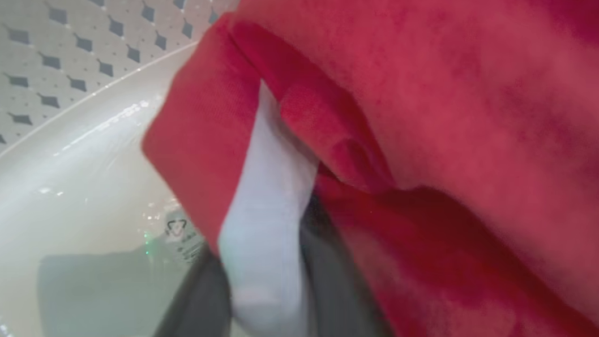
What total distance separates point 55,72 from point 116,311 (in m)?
0.12

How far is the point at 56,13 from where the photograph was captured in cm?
8.4

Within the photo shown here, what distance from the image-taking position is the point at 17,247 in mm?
124

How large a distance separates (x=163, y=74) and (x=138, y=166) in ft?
0.16

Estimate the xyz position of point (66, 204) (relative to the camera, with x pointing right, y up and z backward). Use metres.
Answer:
(-0.118, -0.019, -0.131)

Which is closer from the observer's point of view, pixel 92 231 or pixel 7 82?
pixel 7 82

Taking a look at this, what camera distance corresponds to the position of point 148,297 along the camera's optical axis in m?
0.14

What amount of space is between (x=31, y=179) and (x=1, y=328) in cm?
7.3

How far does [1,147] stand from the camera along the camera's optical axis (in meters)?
0.11

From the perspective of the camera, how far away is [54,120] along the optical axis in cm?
12.3

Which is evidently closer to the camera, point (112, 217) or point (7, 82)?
point (7, 82)

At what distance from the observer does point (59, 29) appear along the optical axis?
90 mm

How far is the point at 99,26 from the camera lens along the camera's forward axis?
10.1cm

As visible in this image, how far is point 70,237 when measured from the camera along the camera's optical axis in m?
0.13

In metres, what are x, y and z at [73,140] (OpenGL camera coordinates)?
(-0.114, 0.014, -0.130)

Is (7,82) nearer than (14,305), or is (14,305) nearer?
(7,82)
